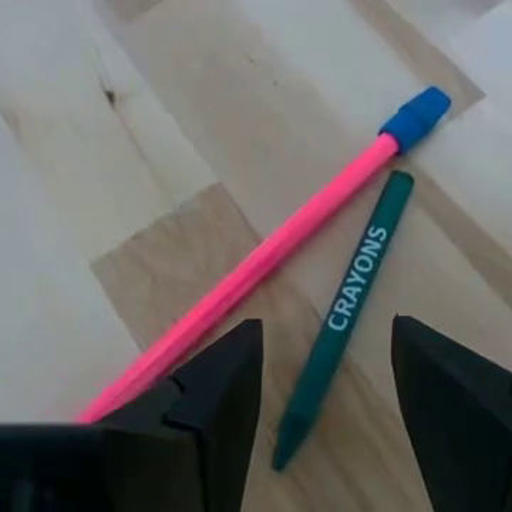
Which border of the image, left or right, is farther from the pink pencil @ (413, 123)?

left

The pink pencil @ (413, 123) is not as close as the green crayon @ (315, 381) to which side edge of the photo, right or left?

left

